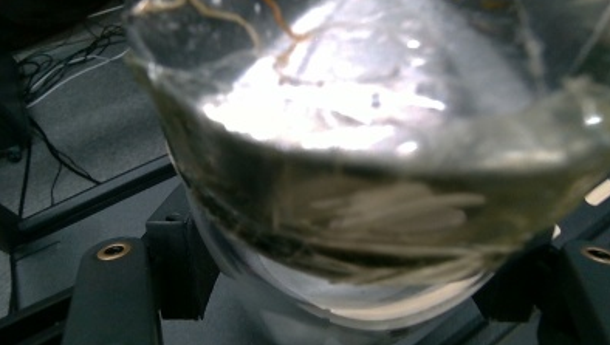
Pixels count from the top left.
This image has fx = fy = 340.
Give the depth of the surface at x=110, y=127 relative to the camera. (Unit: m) ~1.347 meters
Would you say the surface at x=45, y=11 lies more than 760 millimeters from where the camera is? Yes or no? yes
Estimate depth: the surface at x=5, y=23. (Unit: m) ~1.421 meters
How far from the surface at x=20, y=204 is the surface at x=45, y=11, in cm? ~88.9 centimeters
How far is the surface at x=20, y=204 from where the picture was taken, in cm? ~113.6 centimeters
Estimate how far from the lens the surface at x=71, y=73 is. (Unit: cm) ~155.6 centimeters
